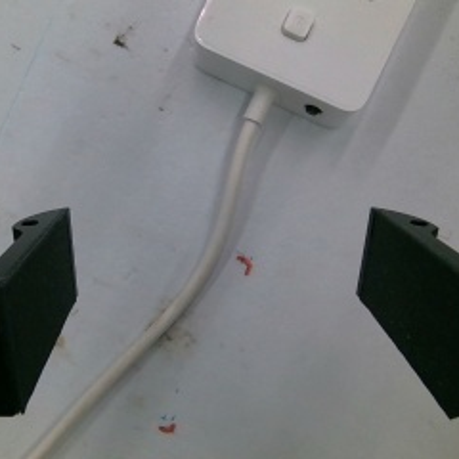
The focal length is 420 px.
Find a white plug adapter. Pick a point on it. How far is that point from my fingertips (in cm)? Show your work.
Where the fingertips would meet: pixel (217, 257), depth ≈ 11.4 cm
White plug adapter: pixel (305, 46), depth ≈ 18.7 cm
Forward = object depth − fingertip depth = 18.7 − 11.4 = 7.3 cm
Right of the fingertips ≈ 4.6 cm
Down from the fingertips ≈ -9.0 cm
Distance = √(forward² + right² + down²) = √(7.3² + 4.6² + (-9.0)²) = 12.5 cm
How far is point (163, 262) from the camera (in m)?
0.22
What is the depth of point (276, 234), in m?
0.22
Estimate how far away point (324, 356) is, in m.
0.21
